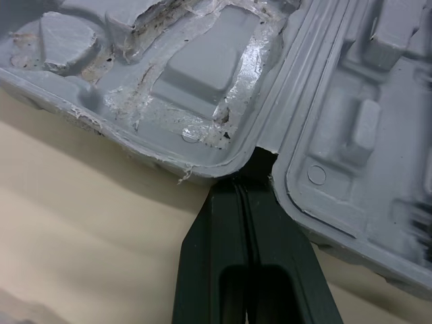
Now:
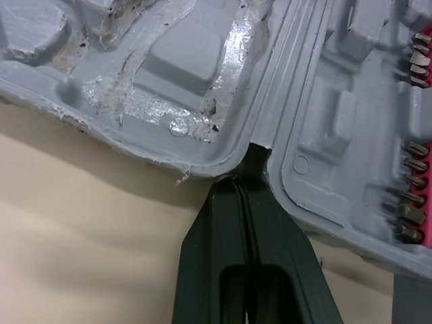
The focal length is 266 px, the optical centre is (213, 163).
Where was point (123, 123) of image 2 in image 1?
moved
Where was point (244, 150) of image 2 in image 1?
moved
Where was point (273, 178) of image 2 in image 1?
moved
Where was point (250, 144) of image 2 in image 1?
moved
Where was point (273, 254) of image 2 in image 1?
on the gripper
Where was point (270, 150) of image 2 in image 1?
moved
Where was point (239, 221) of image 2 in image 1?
on the gripper
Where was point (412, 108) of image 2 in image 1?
out of view
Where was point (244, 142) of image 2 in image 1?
moved
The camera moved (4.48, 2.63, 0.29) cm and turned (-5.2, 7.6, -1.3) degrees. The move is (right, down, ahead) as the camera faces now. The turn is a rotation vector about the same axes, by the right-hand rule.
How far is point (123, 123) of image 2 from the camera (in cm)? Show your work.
In image 1: it moved, so can't triangulate
Depth ≈ 8.8 cm
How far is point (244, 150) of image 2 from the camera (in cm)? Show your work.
In image 1: it moved, so can't triangulate
Depth ≈ 8.2 cm
